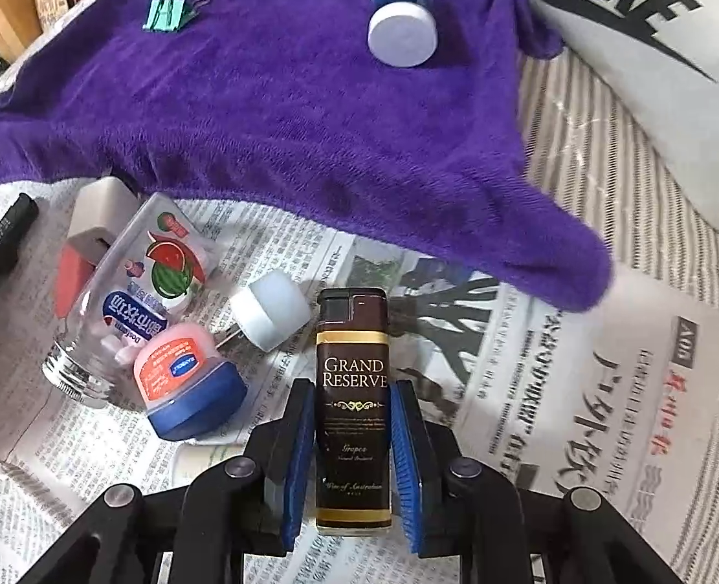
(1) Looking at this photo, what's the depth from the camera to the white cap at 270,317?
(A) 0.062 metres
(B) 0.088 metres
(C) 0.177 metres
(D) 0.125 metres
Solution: D
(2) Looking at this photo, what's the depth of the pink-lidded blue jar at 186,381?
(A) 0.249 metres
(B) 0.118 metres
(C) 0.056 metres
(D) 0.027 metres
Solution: B
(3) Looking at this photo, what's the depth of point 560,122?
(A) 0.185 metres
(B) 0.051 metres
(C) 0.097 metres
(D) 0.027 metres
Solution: A
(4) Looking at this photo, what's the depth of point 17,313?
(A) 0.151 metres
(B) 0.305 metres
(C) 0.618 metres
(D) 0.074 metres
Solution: A
